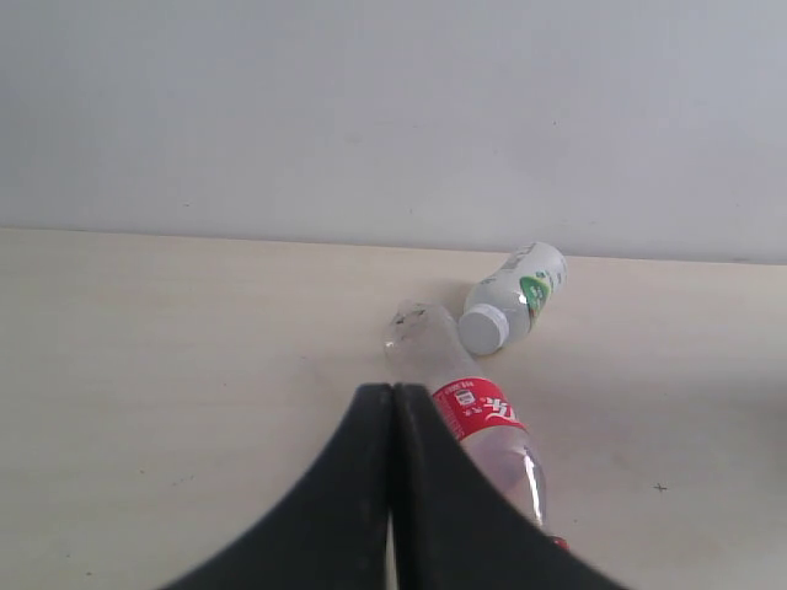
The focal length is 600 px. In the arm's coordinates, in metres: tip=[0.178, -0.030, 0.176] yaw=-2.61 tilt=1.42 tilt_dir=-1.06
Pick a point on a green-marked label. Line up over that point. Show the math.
Green-marked label: at (513, 299)
Going straight down, the gripper lands: below the image
Gap right in the image ≈ 0.131 m
Gap up in the image ≈ 0.363 m
Image right, in the arm's axes = (cos(yaw), sin(yaw)) = (cos(-2.61), sin(-2.61)) = (-0.862, -0.507)
Image up, in the arm's axes = (-sin(yaw), cos(yaw)) = (0.507, -0.862)
Move = gap right × image right + gap up × image up = 0.131 × (-0.862, -0.507) + 0.363 × (0.507, -0.862) = (0.071, -0.379) m
New position = tip + move = (0.178, -0.030) + (0.071, -0.379) = (0.249, -0.409) m
Length of the move = √(0.071² + (-0.379)²) = 0.386 m
Already lined up (within 0.02 m)? 0.386 ≥ 0.02, so no
